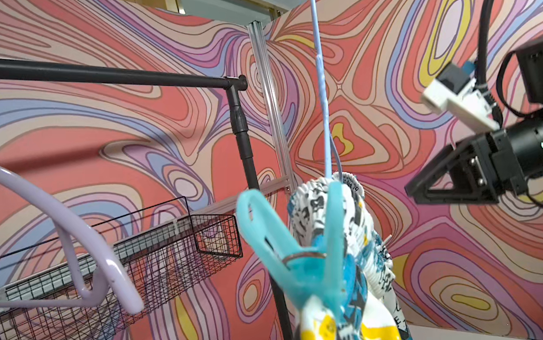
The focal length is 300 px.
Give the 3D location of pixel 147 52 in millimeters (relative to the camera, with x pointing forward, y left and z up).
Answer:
(753, 284, 258)

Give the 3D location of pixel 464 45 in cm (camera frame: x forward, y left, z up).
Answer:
(64.5, -45.7, 27.6)

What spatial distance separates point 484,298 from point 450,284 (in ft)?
0.28

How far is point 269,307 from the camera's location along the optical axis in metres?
0.92

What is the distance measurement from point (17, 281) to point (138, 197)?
0.768 feet

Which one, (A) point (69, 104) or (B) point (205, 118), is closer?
(A) point (69, 104)

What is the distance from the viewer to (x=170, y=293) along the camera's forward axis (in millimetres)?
703

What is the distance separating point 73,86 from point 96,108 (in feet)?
0.17

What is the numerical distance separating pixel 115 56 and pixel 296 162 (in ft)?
1.87

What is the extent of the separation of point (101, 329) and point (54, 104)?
0.40 metres

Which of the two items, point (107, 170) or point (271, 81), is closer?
point (107, 170)

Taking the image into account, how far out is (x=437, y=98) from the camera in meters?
0.31

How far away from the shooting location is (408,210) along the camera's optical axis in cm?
80.0

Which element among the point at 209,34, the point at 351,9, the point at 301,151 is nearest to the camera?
the point at 351,9

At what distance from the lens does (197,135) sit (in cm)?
82.6

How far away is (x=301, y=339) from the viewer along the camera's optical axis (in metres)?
0.07

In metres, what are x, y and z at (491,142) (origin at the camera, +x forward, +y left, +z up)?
(0.268, -0.221, 0.026)

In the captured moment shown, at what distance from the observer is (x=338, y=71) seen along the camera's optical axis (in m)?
0.86

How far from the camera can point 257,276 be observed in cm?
90.5

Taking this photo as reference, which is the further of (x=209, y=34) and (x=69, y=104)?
(x=209, y=34)

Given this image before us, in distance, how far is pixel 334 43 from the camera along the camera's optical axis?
2.786ft

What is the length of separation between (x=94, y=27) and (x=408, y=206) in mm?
850

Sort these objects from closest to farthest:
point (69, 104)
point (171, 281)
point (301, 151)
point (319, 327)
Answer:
1. point (319, 327)
2. point (69, 104)
3. point (171, 281)
4. point (301, 151)
